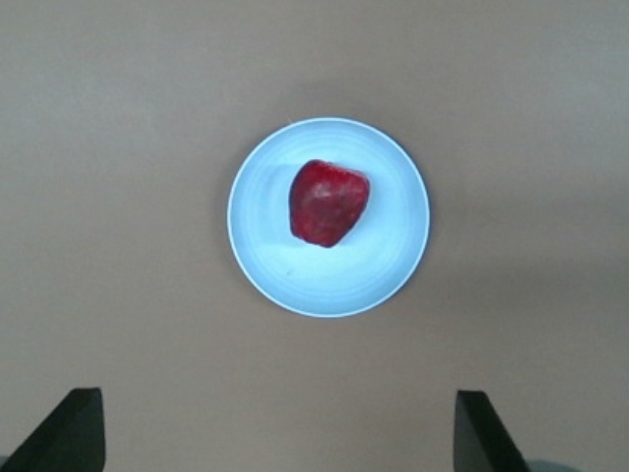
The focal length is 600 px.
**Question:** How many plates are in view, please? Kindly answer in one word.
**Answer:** One

**Question:** What distance separates point column 350, row 307 from the camera in centimetres?
**Answer:** 60.7 cm.

**Question:** depth from camera for point column 333, row 282
(in centimetres)
**Answer:** 61.3 cm.

**Question:** Tell me how far it is between the apple located at column 329, row 201 and point column 333, row 282. (in centimetres)
**Answer:** 10.9 cm.

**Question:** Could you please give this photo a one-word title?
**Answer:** Apple

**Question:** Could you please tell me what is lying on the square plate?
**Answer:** The plate is actually round.

**Question:** Estimate how far from the lens the apple located at column 329, row 201 is. (in centimetres)
**Answer:** 53.9 cm.

